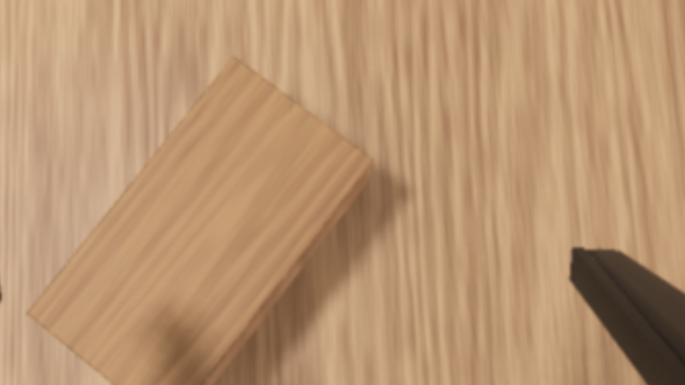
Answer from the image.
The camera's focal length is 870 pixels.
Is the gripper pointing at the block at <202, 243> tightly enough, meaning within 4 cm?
yes

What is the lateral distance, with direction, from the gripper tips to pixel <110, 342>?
left by 3.2 cm

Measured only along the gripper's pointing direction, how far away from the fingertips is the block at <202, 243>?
about 5.0 cm

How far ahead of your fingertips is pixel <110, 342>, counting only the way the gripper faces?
about 4.2 cm

